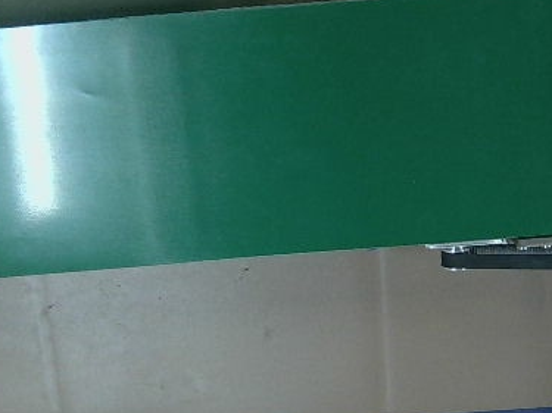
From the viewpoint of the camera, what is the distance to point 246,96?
0.40 metres

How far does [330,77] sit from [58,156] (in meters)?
0.17

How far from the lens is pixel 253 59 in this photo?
396 mm

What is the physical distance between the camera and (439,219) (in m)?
0.41

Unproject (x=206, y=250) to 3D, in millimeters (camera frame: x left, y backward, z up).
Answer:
(42, -423, -27)

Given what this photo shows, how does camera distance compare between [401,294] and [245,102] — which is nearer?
[245,102]

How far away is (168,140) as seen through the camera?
0.41m

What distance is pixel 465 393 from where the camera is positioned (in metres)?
0.51

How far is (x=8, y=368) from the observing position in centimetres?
53.1

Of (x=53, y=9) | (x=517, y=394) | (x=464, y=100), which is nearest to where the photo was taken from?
(x=464, y=100)

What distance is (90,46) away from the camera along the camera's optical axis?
40.1 cm

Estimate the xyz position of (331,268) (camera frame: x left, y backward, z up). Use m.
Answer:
(-0.041, -0.496, -0.045)

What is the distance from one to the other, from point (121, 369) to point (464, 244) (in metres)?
0.27

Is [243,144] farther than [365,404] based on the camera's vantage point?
No

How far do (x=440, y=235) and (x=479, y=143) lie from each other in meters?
0.06

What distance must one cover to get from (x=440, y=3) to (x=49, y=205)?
26.1 centimetres

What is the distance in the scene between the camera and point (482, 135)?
0.40 metres

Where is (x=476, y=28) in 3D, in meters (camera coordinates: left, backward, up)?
(-0.115, -0.382, 0.103)

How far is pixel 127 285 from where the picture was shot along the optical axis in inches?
20.08

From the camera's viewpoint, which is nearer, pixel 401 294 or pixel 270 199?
pixel 270 199

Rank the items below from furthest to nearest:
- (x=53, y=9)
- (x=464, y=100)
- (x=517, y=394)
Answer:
(x=517, y=394) → (x=53, y=9) → (x=464, y=100)

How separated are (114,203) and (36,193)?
0.153 ft

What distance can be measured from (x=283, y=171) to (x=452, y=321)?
0.19 m
